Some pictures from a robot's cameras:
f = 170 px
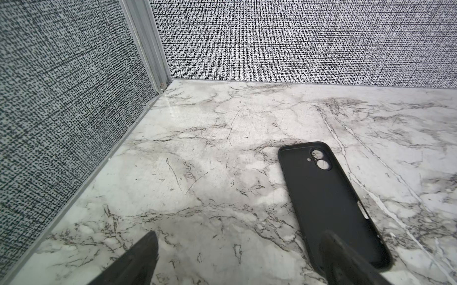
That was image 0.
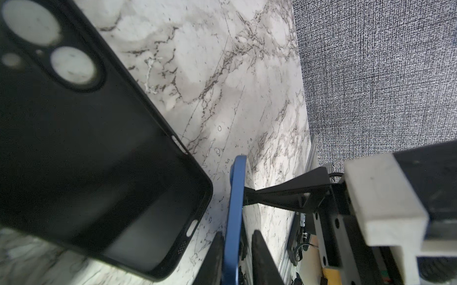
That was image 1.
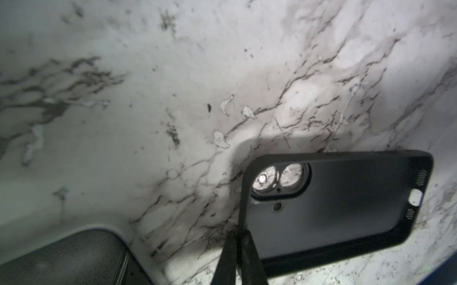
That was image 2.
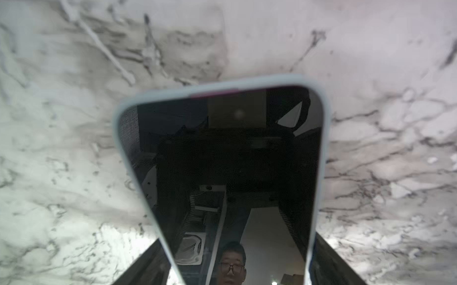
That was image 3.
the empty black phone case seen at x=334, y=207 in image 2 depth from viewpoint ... 108 millimeters
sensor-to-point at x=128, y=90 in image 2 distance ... 68 millimeters
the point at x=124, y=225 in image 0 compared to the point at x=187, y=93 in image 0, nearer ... The point at x=124, y=225 in image 0
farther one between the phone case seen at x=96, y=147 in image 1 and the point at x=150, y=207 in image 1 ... The point at x=150, y=207 in image 1
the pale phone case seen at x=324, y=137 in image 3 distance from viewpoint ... 68 millimeters
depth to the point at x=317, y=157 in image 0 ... 235 millimeters
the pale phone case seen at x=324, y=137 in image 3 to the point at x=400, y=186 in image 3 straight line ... 51 millimeters
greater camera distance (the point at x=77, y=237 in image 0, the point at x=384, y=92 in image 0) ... The point at x=384, y=92 in image 0
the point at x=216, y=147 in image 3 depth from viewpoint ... 70 millimeters
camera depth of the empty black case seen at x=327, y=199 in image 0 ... 191 millimeters
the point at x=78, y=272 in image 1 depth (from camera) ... 84 millimeters
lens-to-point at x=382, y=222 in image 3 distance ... 87 millimeters
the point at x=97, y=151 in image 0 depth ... 323 millimeters
